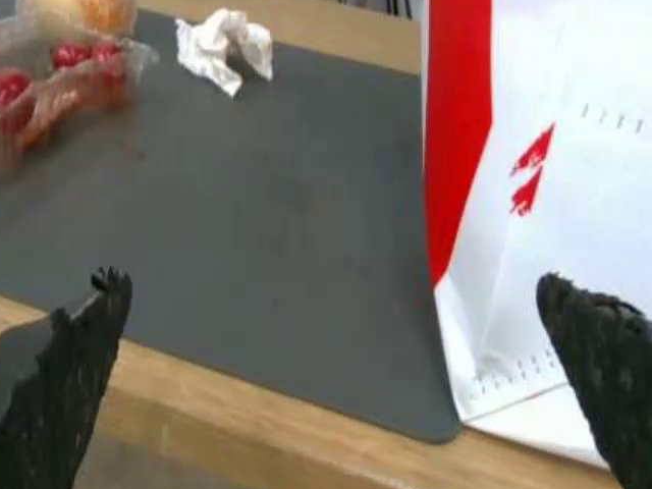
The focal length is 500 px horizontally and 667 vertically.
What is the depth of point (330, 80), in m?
0.468
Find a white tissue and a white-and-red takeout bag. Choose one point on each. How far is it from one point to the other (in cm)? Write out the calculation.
White tissue: at (224, 34), depth ≈ 40.1 cm
White-and-red takeout bag: at (605, 59), depth ≈ 14.6 cm
Offset across the image ≈ 18.4 cm
Depth offset = 40.1 - 14.6 = 25.5 cm
Distance = √(offset across the image² + depth offset²) = √(18.4² + 25.5²) = 31.4 cm
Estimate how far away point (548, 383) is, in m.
0.184
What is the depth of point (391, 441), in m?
0.198
